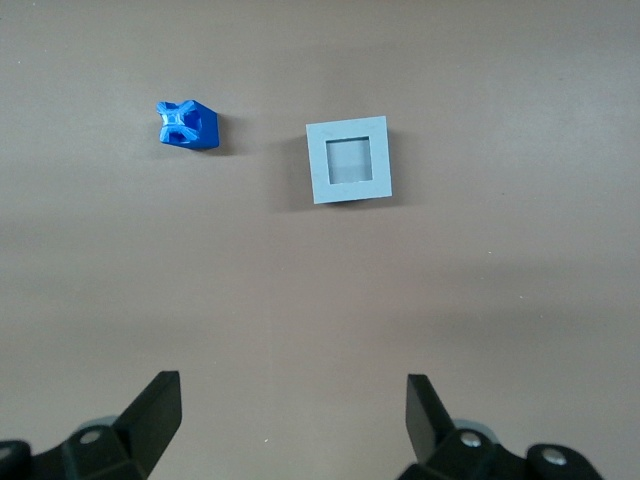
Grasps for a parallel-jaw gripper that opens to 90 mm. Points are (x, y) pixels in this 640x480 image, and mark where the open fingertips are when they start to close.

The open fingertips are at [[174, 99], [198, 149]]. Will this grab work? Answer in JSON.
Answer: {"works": true}

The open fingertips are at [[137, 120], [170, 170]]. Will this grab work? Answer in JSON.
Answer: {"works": false, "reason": "misses"}

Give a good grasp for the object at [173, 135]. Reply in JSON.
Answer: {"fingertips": [[157, 145], [215, 105]]}

